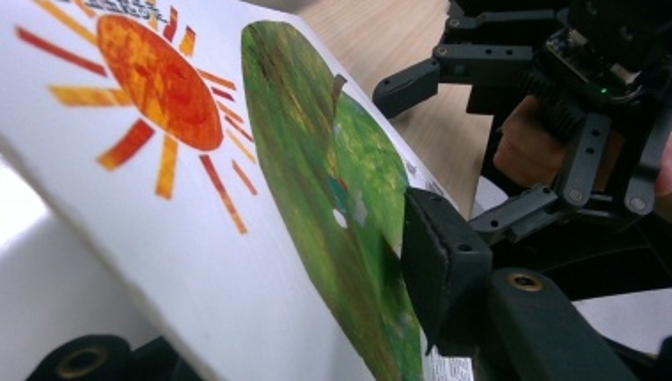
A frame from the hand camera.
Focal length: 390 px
How far does the spot at [382, 66] lie from the point of view of this shot?
A: 74.3 cm B: 25.8 cm C: 126.0 cm D: 43.8 cm
B
Tell me the distance from the camera to the spot at [539, 96].
A: 43.1 cm B: 19.9 cm C: 9.2 cm
B
Need to know the nearer one: the spot at [132, 316] or the spot at [408, 18].
A: the spot at [408, 18] B: the spot at [132, 316]
B
Tell me how far into the scene the spot at [339, 75] sits, measured from the camera.
A: 18.1 cm B: 25.5 cm
A
the spot at [429, 272] or the spot at [623, 110] nearer to camera
A: the spot at [429, 272] B: the spot at [623, 110]
A
